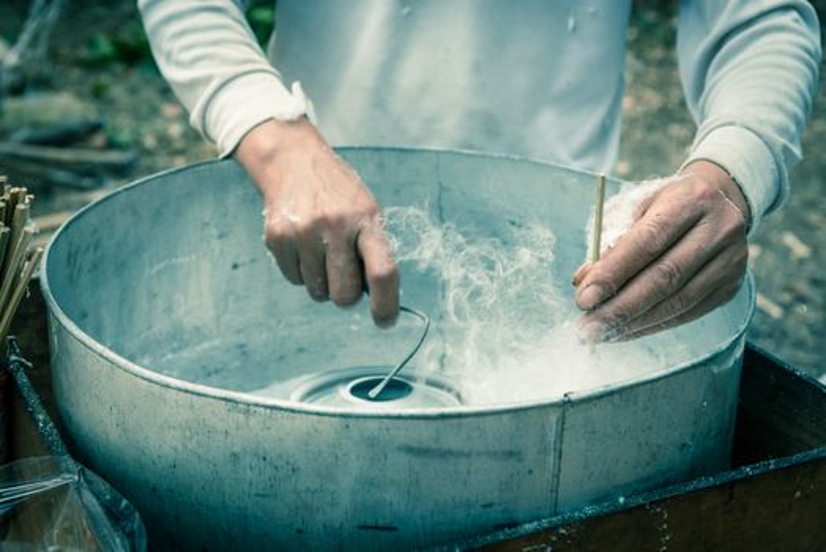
1. From the image, estimate how long the metal bowl rim really is. (in cm) No need to be exact. Spell it out.
Forty-eight centimetres
